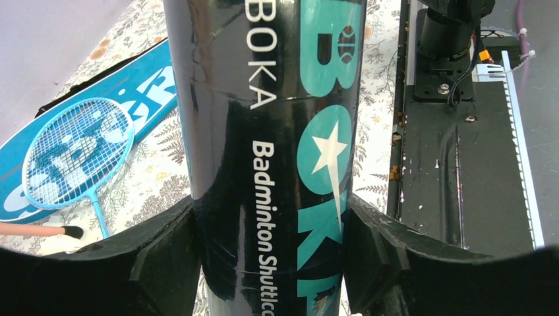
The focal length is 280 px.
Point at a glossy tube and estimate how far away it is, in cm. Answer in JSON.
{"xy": [268, 88], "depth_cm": 7.2}
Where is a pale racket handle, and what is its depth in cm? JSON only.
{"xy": [28, 230], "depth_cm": 34.3}
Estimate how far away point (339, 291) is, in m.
0.115
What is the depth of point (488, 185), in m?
0.304
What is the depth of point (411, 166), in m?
0.339
